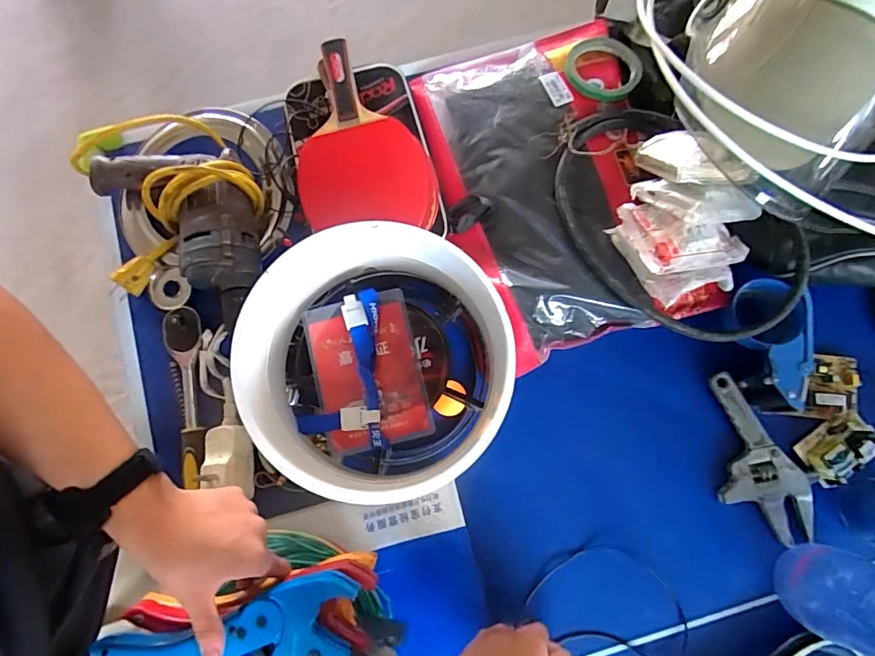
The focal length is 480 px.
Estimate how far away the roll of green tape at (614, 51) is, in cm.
60.4
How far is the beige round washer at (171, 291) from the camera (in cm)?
58.3
